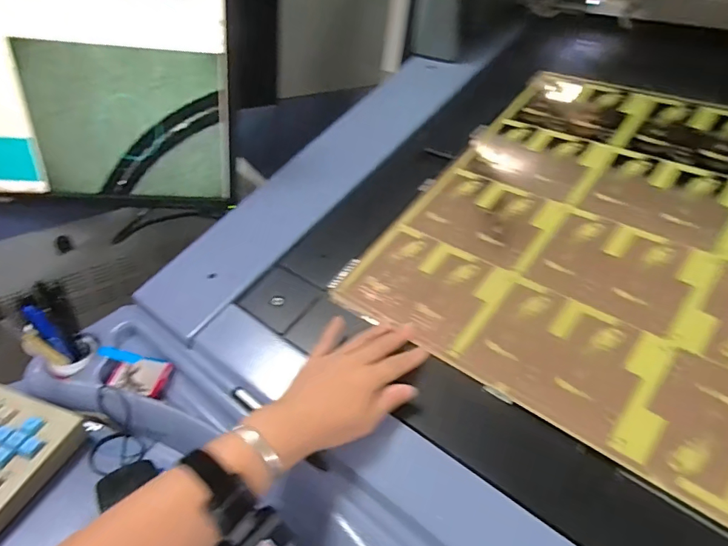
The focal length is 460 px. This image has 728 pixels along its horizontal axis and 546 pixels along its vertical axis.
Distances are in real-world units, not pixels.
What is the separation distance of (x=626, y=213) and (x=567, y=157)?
114mm

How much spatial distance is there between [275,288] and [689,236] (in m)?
0.448

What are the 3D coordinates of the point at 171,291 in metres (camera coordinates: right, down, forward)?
(-0.243, 0.025, 0.565)

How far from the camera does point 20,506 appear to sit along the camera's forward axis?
1.306ft

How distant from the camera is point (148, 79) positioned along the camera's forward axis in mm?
590

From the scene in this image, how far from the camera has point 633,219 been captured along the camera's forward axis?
545mm

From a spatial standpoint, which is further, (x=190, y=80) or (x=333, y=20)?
(x=333, y=20)

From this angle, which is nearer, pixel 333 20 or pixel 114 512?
pixel 114 512

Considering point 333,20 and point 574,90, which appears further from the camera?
point 333,20

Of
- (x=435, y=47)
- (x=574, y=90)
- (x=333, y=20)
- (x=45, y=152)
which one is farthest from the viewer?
(x=333, y=20)

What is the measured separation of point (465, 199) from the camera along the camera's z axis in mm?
599

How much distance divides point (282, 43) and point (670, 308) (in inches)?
34.17

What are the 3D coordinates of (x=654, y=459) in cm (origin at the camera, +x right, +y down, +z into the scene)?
(23.1, 15.0, 38.5)

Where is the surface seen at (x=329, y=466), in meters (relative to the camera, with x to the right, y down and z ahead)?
(-0.032, 0.176, 0.407)

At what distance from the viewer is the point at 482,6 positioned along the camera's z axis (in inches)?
30.29

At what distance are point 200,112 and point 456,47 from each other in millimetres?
428

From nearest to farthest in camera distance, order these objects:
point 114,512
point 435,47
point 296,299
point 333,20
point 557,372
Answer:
point 114,512 < point 557,372 < point 296,299 < point 435,47 < point 333,20

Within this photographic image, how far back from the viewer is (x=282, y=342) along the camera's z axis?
51.0cm

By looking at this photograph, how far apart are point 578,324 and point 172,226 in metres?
0.868

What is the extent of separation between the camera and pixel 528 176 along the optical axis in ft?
2.003

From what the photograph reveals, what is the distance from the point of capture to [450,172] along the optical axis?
631 millimetres

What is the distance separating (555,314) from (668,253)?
0.460 ft

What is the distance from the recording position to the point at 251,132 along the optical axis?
1.025 meters
